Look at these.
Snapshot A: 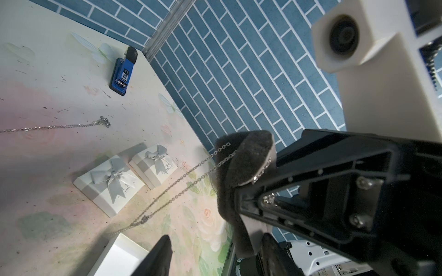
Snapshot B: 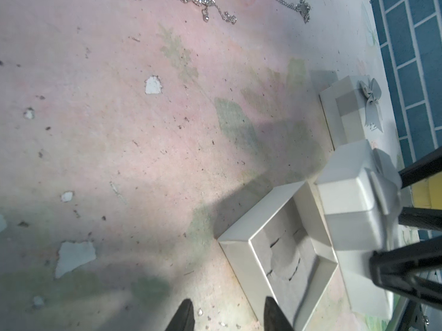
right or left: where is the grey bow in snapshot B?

Right

